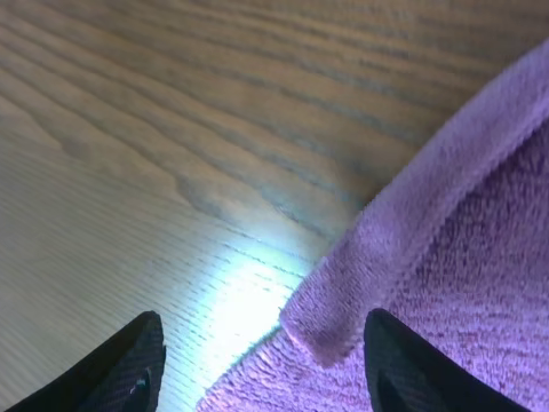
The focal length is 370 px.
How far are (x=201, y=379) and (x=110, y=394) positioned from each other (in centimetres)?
12.7

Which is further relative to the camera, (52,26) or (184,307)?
(52,26)

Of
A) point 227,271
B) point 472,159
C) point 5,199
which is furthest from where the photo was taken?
point 5,199

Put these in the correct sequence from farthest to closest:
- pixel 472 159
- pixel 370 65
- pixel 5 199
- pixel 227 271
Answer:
1. pixel 5 199
2. pixel 227 271
3. pixel 370 65
4. pixel 472 159

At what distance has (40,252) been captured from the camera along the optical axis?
0.217m

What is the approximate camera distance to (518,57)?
12.4 cm

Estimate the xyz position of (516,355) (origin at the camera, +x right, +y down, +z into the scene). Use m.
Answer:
(0.080, 0.049, 0.125)

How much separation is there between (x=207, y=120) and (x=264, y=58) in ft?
0.122

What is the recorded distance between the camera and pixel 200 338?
0.584ft

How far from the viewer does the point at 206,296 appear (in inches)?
6.90

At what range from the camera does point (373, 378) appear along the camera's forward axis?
0.303 feet

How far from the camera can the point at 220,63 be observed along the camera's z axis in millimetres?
164

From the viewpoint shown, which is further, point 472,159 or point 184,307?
point 184,307

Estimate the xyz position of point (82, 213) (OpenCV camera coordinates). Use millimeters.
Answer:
(-107, 4, 201)

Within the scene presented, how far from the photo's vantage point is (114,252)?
0.194 m

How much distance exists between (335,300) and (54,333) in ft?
0.611

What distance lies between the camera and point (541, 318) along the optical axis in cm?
12.2

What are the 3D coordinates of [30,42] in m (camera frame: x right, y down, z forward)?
(-0.142, -0.095, 0.207)

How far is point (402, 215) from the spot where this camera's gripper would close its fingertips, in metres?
0.057

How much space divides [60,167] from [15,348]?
0.127m

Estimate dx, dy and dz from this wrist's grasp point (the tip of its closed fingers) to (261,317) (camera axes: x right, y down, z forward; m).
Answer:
(-0.002, 0.015, 0.070)

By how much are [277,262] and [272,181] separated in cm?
3.5

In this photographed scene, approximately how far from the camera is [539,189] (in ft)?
0.379

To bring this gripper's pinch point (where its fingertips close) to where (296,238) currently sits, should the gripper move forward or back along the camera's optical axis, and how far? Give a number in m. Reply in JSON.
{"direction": "forward", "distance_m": 0.062}

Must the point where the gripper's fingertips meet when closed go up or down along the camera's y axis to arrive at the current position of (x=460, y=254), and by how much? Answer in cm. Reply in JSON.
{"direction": "up", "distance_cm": 1.9}

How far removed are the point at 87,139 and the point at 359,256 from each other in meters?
0.159

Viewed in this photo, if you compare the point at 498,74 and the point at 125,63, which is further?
the point at 125,63
